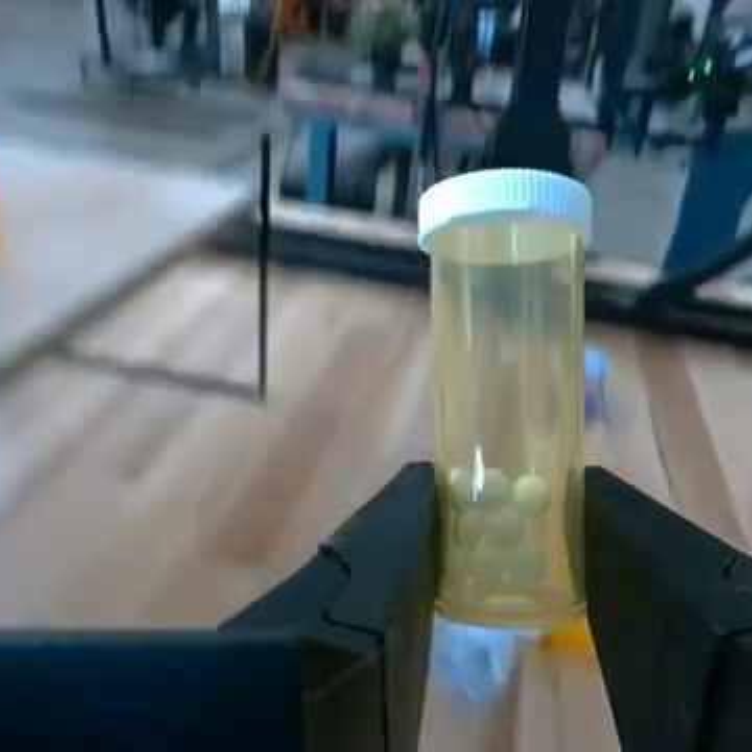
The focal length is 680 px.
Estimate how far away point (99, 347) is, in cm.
49.5
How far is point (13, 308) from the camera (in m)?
0.24
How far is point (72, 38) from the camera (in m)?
4.63
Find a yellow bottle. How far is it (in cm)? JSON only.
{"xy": [504, 418], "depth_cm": 10.8}
